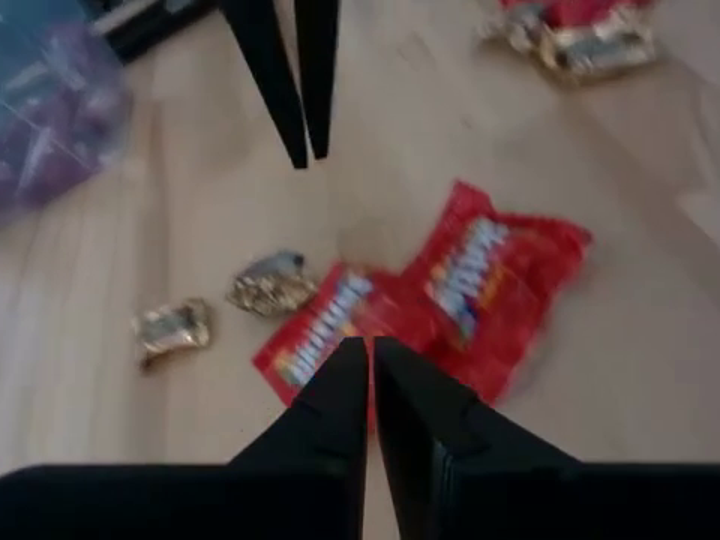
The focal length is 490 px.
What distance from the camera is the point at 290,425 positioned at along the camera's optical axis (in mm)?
66

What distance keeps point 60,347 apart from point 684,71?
15.04 inches

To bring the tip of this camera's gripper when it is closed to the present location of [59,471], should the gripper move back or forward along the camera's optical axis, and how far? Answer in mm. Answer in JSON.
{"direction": "back", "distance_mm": 76}

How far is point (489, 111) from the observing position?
27.4 cm

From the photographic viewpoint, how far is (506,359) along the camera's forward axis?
0.625 ft

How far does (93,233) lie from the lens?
36.0cm

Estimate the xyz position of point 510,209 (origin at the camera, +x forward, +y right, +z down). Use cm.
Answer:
(23.5, 7.0, -2.8)

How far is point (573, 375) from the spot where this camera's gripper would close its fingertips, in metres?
0.11

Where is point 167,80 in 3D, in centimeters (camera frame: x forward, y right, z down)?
(45.7, -18.8, -18.5)

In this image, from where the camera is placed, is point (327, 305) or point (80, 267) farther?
point (80, 267)

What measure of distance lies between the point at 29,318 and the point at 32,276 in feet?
0.15

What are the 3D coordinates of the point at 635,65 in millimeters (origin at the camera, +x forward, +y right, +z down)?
(251, 135, -101)

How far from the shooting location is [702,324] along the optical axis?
0.18m

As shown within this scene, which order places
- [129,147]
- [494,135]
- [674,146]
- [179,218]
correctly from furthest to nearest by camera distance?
1. [129,147]
2. [179,218]
3. [494,135]
4. [674,146]

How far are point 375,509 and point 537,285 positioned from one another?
0.11m

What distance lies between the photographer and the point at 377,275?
23.5 cm

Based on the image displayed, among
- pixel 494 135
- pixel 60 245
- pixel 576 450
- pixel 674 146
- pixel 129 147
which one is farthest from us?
pixel 129 147

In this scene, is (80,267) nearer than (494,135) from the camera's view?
No

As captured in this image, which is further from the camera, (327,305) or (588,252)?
(327,305)

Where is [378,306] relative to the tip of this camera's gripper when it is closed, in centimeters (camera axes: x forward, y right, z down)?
(10.8, 0.7, -0.4)

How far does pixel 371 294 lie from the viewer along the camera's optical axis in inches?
8.80

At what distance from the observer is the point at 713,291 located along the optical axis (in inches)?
7.25

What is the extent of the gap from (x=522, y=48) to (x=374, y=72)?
9.8cm

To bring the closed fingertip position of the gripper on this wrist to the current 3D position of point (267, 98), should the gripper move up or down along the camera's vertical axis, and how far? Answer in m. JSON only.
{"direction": "up", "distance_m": 0.065}

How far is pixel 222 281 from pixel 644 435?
212mm

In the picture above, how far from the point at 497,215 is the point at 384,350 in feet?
0.46

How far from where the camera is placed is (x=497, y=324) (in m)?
0.20
